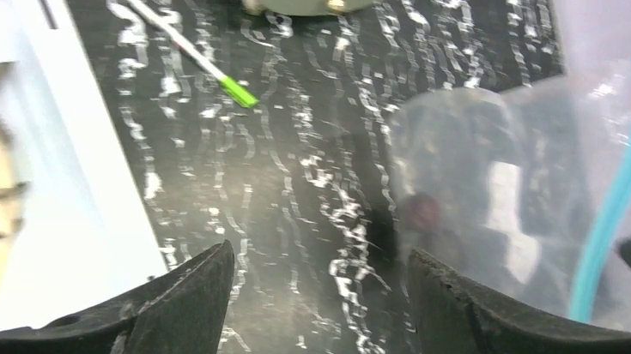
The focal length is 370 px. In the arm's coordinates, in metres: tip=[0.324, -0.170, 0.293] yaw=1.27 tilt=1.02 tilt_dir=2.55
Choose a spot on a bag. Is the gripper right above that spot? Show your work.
Bag: pixel (515, 195)
Spot straight below the gripper: (214, 244)
Offset right in the image ≈ 0.176 m
Offset up in the image ≈ 0.037 m
Image right, in the arm's axes = (cos(yaw), sin(yaw)) = (cos(1.27), sin(1.27)) = (0.296, 0.955)
Image up, in the arm's axes = (-sin(yaw), cos(yaw)) = (-0.955, 0.296)
Move = offset right × image right + offset up × image up = 0.176 × (0.296, 0.955) + 0.037 × (-0.955, 0.296) = (0.017, 0.179) m
Target = tip + move = (0.324, -0.170) + (0.017, 0.179) = (0.341, 0.009) m
Length of the move = √(0.017² + 0.179²) = 0.180 m
Lined up (within 0.02 m)? 0.180 ≥ 0.02, so no
